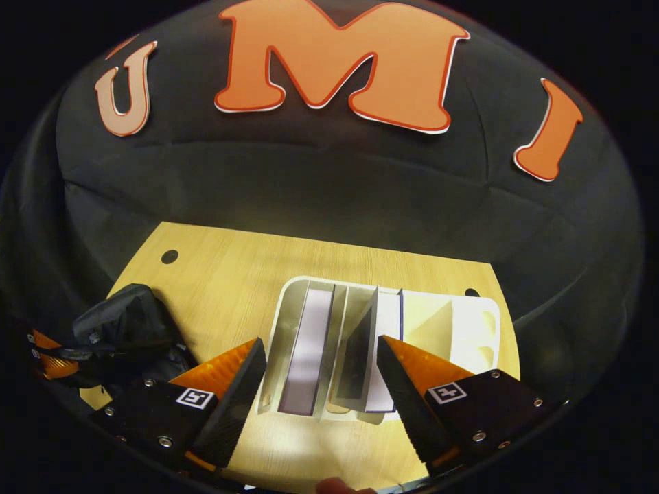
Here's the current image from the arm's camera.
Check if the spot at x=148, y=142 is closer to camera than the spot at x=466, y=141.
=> No.
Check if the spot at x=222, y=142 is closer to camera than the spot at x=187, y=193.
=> Yes.
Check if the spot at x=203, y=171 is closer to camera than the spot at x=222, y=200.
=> Yes.
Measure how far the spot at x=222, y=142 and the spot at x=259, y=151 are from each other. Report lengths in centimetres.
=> 7.7 centimeters.
